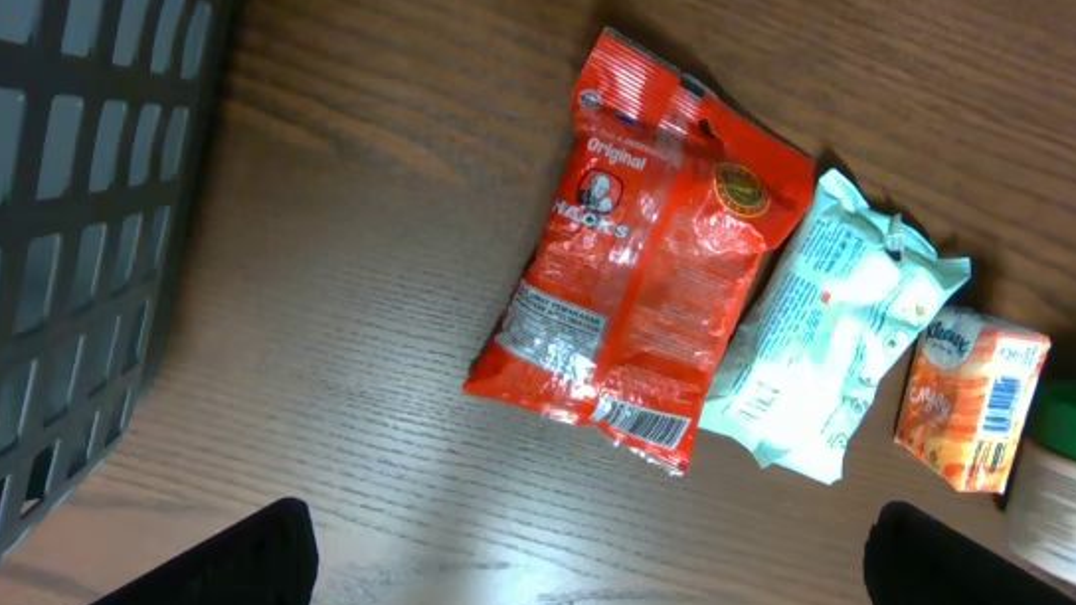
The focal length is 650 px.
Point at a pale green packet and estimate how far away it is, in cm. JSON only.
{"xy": [861, 289], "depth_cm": 28.4}
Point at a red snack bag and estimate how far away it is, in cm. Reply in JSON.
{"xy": [685, 192], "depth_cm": 26.0}
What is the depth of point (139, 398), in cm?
29.5
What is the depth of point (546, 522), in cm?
32.7
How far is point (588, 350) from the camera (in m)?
0.272
